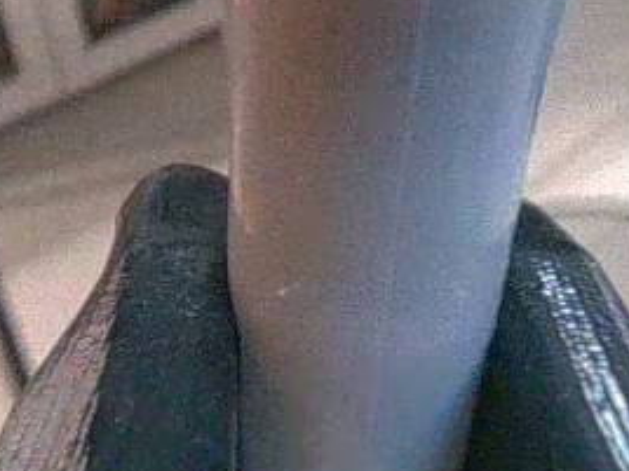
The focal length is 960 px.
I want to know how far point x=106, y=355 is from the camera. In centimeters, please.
6.3 centimeters
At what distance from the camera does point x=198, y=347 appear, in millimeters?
64 millimeters
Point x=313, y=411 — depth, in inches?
2.8 inches
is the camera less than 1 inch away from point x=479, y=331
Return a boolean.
False
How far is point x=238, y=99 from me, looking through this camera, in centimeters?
6.2 centimeters
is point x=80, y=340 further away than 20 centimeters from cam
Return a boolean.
False
